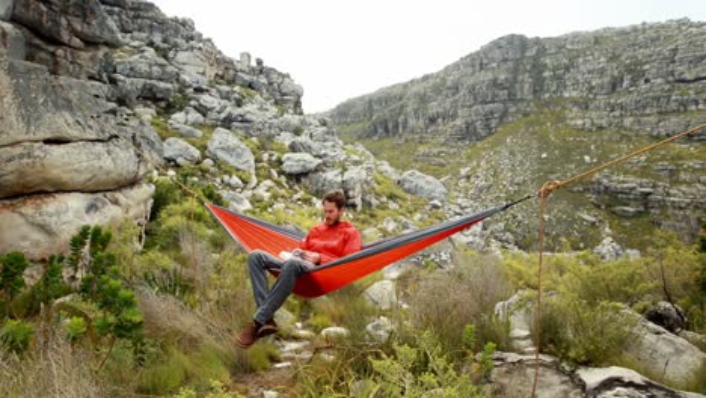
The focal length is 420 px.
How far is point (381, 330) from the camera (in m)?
2.373
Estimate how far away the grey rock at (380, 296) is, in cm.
362.9
